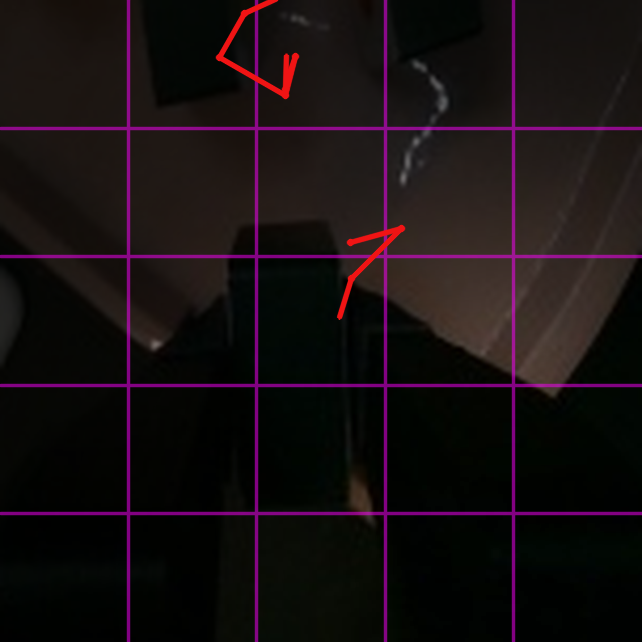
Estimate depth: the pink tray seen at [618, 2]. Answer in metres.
0.178
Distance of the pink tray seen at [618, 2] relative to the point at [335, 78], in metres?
0.076
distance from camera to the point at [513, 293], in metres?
0.190
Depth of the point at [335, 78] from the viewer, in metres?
0.175
